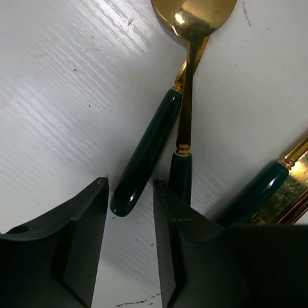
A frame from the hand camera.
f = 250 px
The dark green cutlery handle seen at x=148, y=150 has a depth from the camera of 139 mm.
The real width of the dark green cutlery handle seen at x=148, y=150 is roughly 14 mm.
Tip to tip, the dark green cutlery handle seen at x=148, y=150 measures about 80 mm.
